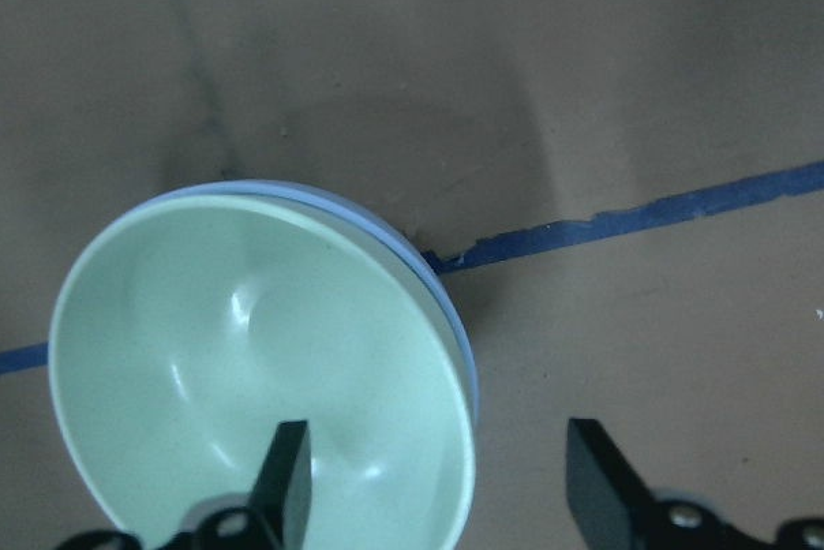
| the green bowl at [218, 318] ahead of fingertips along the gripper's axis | 7.7 cm |
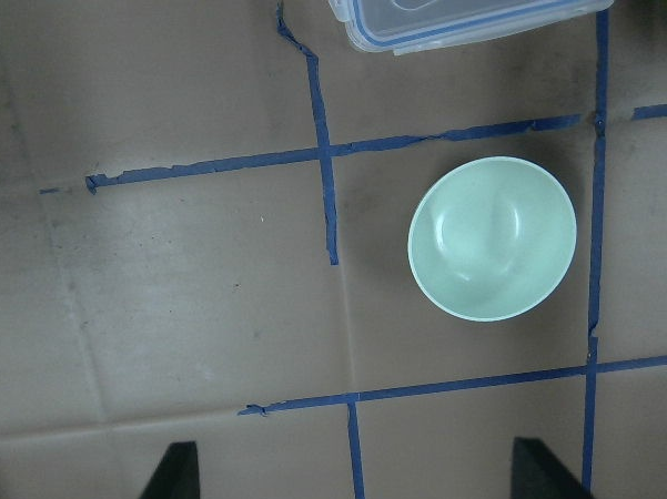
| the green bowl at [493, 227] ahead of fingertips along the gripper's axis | 30.4 cm |
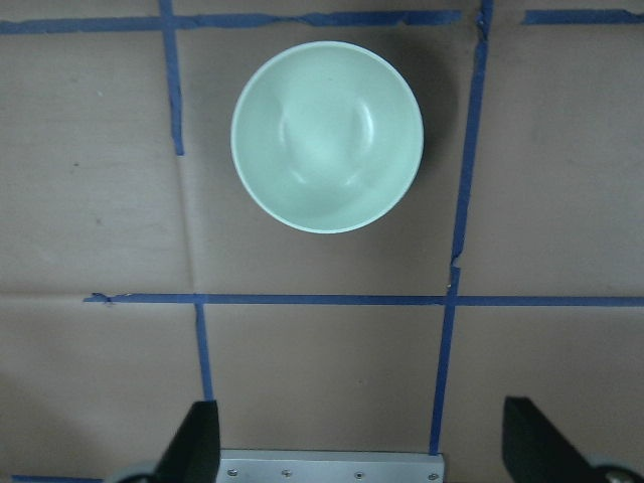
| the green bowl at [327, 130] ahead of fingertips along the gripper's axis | 22.7 cm |
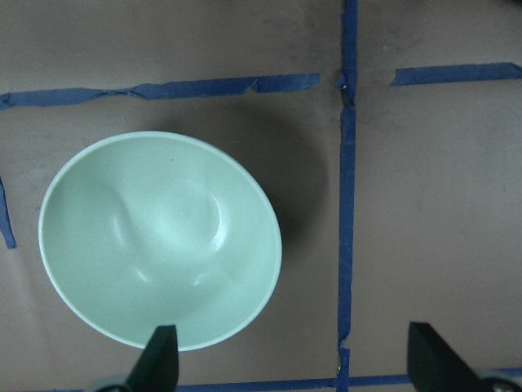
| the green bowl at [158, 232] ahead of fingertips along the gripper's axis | 10.5 cm |
